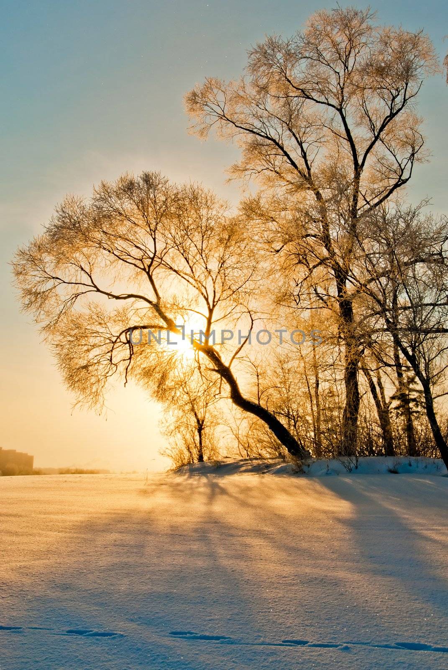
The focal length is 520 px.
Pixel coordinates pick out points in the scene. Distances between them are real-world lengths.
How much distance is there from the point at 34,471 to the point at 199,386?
192 inches

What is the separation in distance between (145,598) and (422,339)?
635cm

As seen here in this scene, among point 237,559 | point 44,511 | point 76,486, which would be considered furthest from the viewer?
point 76,486

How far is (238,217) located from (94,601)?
35.3 feet

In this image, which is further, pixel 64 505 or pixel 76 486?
pixel 76 486

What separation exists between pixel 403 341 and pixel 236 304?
524 centimetres

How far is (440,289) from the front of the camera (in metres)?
7.70

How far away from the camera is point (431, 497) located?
5508mm

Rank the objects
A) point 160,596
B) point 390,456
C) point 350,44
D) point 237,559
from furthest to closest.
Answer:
1. point 350,44
2. point 390,456
3. point 237,559
4. point 160,596

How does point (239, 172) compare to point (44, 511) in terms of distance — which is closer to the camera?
point (44, 511)

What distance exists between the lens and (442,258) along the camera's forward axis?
8008 millimetres

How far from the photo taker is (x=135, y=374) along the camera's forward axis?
39.4 ft

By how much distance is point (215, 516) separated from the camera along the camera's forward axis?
4.22m

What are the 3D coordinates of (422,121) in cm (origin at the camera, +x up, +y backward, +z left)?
(543, -1326, -504)

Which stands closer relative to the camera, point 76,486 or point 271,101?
point 76,486

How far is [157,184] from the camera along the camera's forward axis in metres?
11.9

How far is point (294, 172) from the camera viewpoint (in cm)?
1330

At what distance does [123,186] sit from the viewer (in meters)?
11.9

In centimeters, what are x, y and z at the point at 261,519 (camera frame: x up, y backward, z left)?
(-143, -404, -29)

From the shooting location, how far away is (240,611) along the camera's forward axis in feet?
6.68

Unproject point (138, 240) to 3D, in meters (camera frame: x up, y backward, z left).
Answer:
(2.18, -12.09, 1.98)

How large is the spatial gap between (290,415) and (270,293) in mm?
2837

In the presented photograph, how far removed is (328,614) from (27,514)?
2.92m
